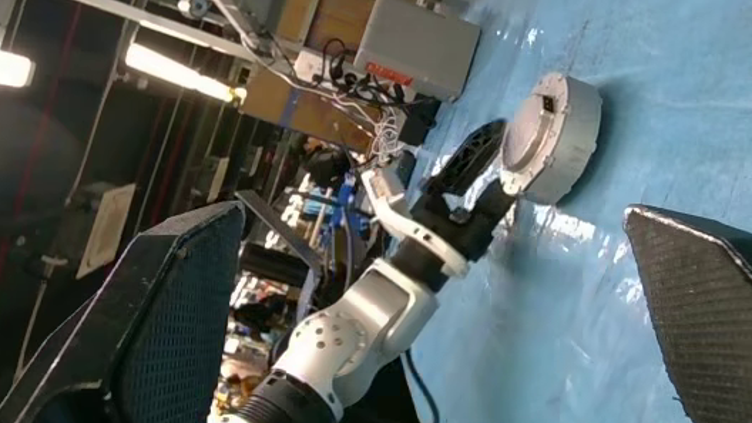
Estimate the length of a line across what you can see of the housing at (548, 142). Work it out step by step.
Actual size ≈ 8.9 cm
Edges: (532, 202), (567, 75)
Size in pixels = sqrt((567 - 532)^2 + (202 - 75)^2) = 132 px
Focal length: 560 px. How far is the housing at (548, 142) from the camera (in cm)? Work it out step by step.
Distance = focal length * actual size / size in pixels = 560 * 8.9 / 132 = 37.8 cm
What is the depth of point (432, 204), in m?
0.437
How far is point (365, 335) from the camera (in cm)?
39.2
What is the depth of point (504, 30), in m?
0.754
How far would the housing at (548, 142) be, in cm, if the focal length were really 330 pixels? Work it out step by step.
Distance = focal length * actual size / size in pixels = 330 * 8.9 / 132 = 22.2 cm
